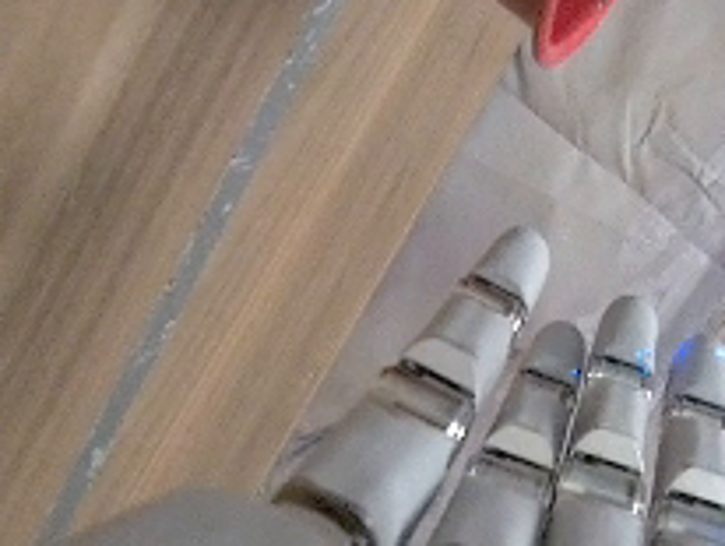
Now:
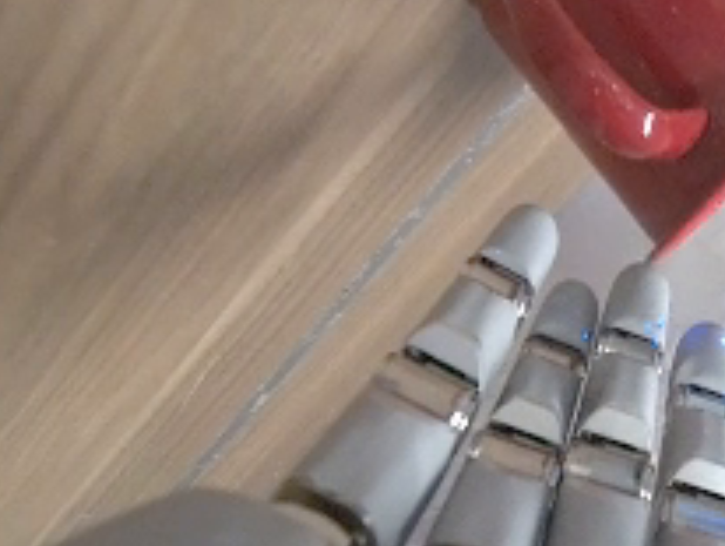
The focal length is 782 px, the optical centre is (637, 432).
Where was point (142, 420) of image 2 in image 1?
out of view
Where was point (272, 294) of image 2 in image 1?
[67, 249]
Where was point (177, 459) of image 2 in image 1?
out of view
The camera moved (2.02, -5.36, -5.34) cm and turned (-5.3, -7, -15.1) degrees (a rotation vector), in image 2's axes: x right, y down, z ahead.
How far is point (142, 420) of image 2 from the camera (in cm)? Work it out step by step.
In image 1: out of view, so can't triangulate
Estimated depth ≈ 26.7 cm
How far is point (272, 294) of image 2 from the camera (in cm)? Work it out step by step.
In image 1: (67, 249)
Lens distortion: small, but non-square pixels can throw off triangulation
Estimated depth ≈ 26.6 cm
